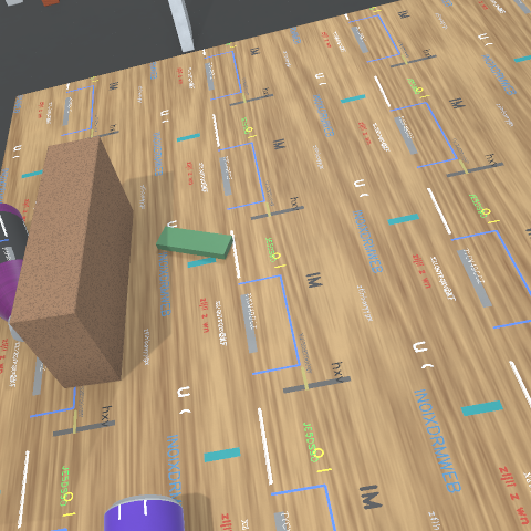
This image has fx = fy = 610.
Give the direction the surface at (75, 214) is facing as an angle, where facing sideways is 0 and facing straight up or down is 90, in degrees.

~90 deg

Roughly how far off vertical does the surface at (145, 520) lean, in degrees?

~72 deg

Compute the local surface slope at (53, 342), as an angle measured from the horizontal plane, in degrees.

~90 deg

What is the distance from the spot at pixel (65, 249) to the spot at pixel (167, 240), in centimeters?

~14 cm

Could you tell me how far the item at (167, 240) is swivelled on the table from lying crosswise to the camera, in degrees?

~17 deg

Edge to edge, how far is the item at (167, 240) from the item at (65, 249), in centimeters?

~3 cm

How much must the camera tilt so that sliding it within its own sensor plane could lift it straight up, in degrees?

~51 deg

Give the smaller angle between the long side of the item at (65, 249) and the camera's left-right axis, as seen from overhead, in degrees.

~85 deg

